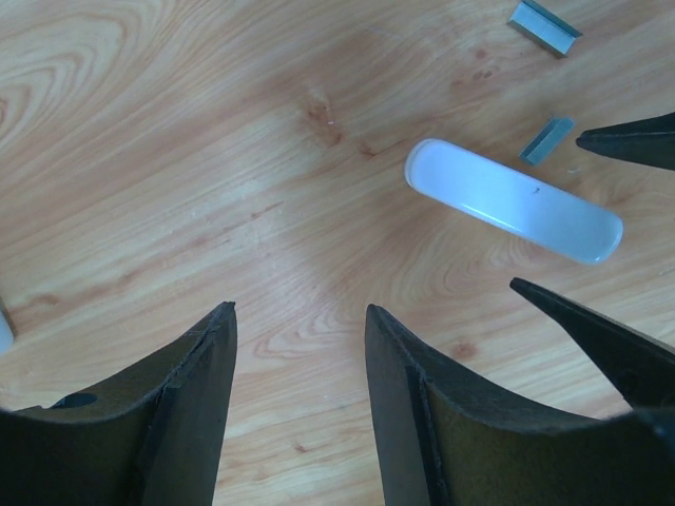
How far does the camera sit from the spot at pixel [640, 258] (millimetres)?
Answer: About 285 mm.
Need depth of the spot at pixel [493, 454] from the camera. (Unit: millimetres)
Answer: About 53 mm.
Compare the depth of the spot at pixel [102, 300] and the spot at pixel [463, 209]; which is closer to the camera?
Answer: The spot at pixel [463, 209].
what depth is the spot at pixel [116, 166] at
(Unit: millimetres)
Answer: About 263 mm.
